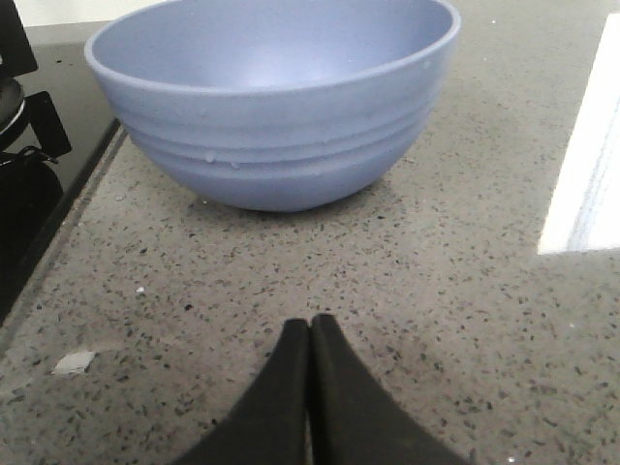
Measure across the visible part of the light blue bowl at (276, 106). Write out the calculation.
True span ≈ 11.5 cm
Edge pixels: (111, 105), (431, 105)
Span in the image = 431 - 111 = 320 px
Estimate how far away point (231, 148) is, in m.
0.154
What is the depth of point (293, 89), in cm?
13.8
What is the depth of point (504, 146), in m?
0.252
